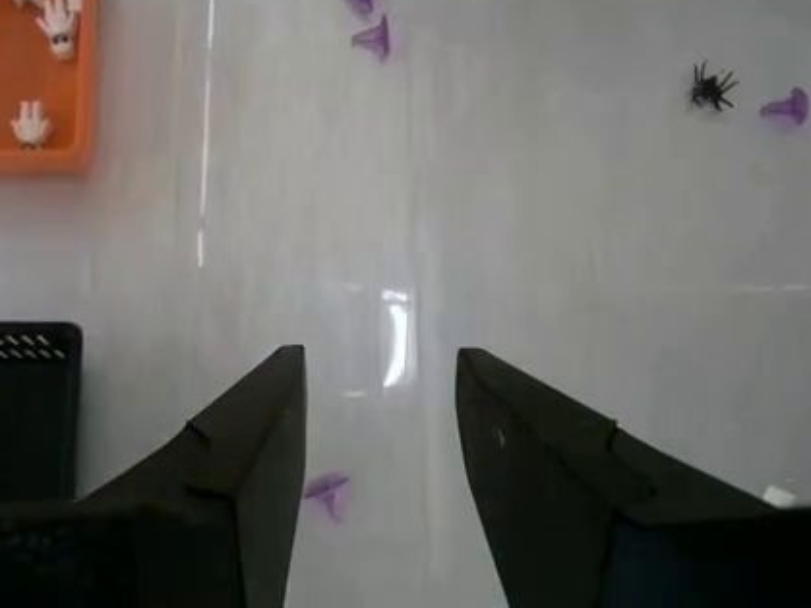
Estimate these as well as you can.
Q: which way should the tiny black spider at 711,91 move sideways to be horizontally centered in the image? one word please.
A: left
Q: Considering only vertical motion in the image, which direction moves the gripper toward the tiny black spider at 711,91?
A: up
